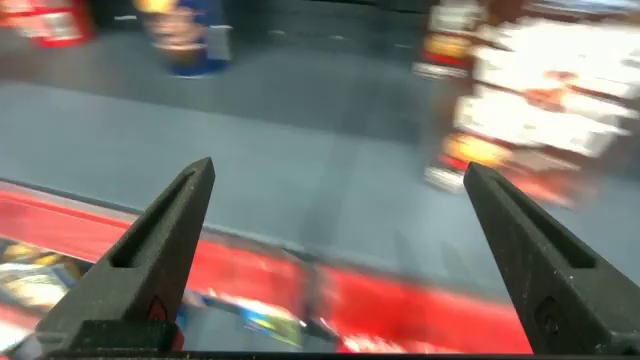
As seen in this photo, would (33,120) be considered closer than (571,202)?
No

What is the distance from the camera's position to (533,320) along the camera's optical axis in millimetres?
84

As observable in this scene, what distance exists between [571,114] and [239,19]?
1.229 feet

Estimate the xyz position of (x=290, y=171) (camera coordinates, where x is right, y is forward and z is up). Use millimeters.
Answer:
(-21, 244, 6)

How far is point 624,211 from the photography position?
0.22 meters

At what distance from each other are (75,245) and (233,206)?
0.350 ft

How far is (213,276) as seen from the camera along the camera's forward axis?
196 millimetres

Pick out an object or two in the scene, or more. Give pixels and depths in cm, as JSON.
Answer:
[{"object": "standing can", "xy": [184, 36], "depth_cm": 31.2}]

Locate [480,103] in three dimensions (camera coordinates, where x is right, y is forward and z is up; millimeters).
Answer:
(91, 183, 43)

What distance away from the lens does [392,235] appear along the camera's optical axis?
0.21 metres

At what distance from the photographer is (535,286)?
8.3cm

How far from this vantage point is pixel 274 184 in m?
0.23

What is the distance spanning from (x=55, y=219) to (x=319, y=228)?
7.00 inches

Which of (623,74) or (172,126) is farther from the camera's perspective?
(172,126)

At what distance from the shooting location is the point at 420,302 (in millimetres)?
182

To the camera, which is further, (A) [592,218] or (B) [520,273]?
(A) [592,218]

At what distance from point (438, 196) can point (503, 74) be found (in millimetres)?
87

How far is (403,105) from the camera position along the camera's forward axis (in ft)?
0.96
